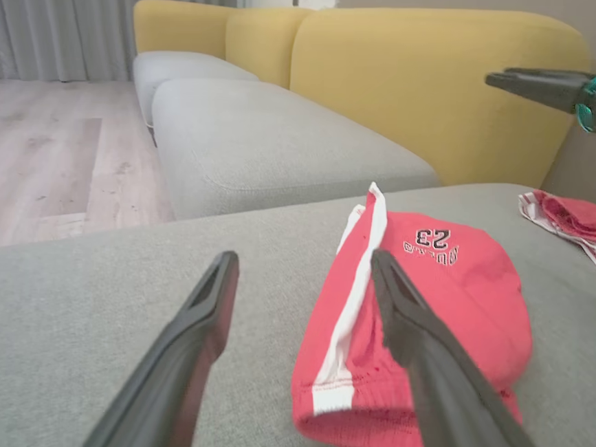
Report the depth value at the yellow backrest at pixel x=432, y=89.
836 mm.
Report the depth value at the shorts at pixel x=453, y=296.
249 mm.
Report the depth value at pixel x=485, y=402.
57 mm.
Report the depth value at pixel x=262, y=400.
203 mm.
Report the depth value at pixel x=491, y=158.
755 mm.
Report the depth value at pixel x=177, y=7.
2316 mm.
